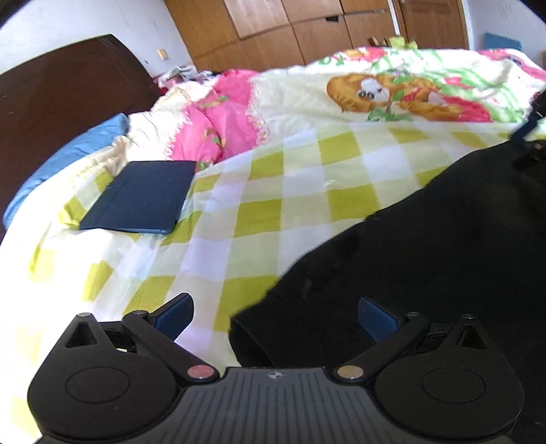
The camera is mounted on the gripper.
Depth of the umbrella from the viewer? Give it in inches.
can't see any umbrella
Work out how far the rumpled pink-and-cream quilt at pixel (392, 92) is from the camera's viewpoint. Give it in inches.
17.9
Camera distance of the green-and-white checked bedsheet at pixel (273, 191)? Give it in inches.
13.0
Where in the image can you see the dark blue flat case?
(143, 198)
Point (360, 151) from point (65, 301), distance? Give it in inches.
17.1
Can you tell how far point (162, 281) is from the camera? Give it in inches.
10.1
